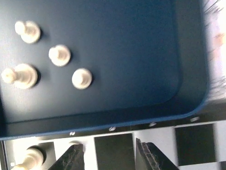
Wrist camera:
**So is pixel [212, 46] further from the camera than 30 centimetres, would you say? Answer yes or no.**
No

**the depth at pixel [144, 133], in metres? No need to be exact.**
0.16 metres

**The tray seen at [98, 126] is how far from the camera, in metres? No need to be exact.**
0.11 metres

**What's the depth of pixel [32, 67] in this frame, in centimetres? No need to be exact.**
16 centimetres

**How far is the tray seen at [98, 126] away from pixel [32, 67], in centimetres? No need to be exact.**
9 centimetres

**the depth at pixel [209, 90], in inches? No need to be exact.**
4 inches

